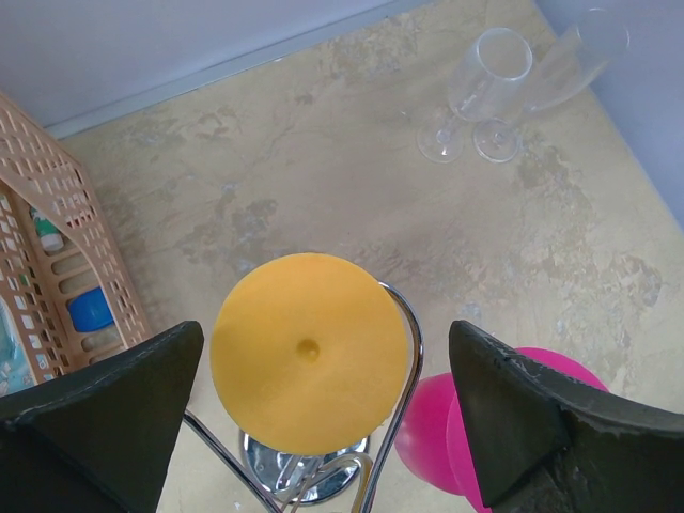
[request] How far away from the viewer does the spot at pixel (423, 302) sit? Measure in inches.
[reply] 20.6 in.
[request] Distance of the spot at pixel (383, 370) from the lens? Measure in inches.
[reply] About 6.1 in.
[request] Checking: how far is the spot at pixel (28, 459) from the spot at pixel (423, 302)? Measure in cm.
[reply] Estimated: 48.0 cm.
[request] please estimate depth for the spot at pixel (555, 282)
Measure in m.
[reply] 0.554 m, roughly.
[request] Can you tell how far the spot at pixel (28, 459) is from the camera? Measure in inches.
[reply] The depth is 2.6 in.
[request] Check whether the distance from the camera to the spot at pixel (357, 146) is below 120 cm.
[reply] Yes
